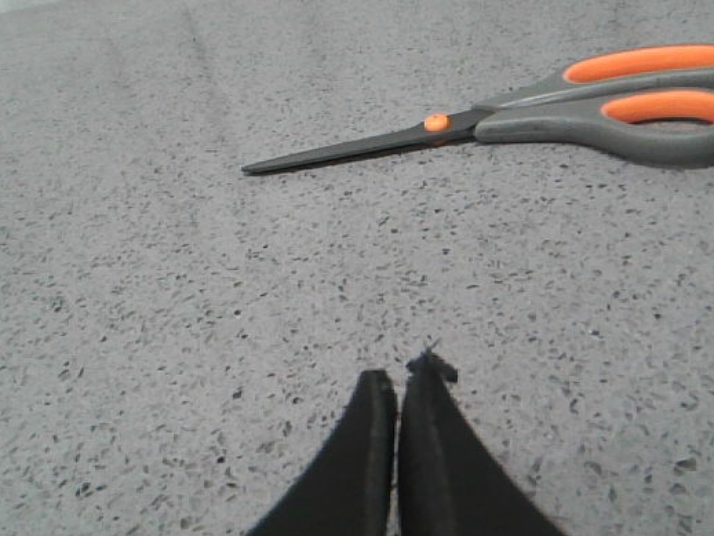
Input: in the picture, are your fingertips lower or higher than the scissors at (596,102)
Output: Lower.
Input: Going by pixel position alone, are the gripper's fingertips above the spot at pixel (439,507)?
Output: Yes.
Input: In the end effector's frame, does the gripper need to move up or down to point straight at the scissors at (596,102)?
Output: Up.
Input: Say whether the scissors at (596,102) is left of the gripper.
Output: No.
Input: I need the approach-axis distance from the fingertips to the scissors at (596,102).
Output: 16.0 centimeters.
